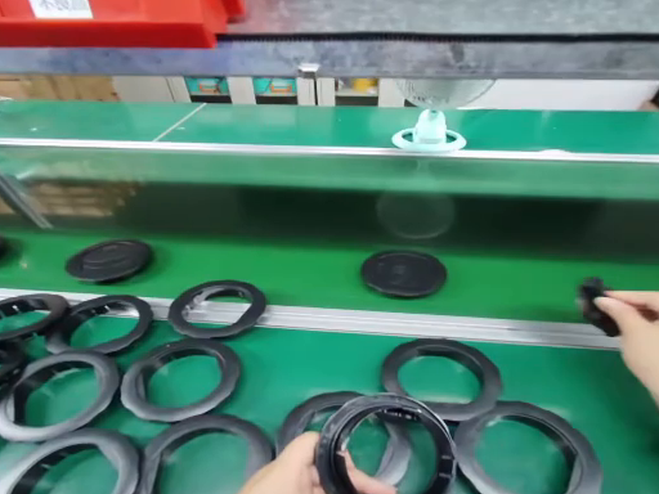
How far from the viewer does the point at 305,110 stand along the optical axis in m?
2.432

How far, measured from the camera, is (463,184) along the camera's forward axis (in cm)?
100.5

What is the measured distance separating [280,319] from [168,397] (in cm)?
16.5

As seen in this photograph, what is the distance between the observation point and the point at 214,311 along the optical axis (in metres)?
0.502

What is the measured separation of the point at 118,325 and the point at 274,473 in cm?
34.2

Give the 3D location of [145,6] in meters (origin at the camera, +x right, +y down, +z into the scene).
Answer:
(-0.102, -0.174, 0.240)

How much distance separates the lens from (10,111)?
1.354 metres

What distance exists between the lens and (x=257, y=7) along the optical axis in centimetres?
32.1

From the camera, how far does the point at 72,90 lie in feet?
5.583

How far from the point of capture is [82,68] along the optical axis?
295 mm

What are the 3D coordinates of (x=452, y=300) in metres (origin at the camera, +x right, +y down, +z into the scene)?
(0.173, 0.103, 0.558)

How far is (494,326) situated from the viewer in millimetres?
468

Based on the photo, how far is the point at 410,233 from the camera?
111.3 cm

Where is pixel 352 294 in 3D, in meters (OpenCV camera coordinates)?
(0.032, 0.092, 0.565)

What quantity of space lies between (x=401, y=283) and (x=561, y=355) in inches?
8.29
